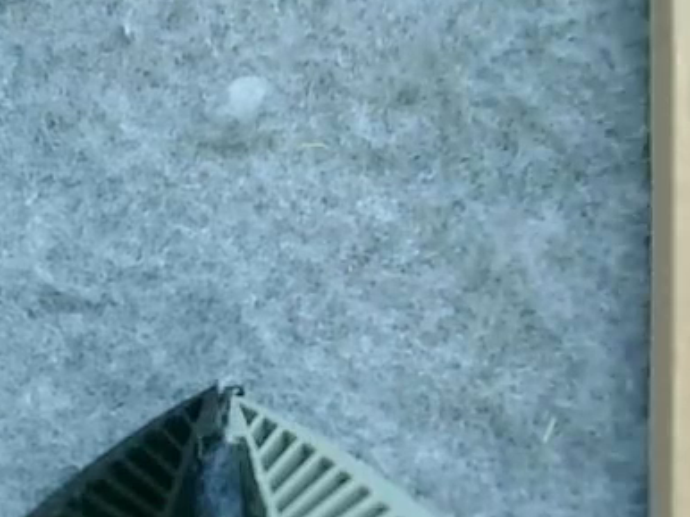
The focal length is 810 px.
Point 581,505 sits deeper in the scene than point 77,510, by 3.3 centimetres.
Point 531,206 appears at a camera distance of 13.3 centimetres.
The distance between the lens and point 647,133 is 13.4 centimetres.
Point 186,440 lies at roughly 11.4 centimetres from the camera.
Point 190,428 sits 11.7 centimetres from the camera.
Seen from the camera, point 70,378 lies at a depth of 13.3 centimetres.
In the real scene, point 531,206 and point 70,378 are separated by 8.1 centimetres, point to point.
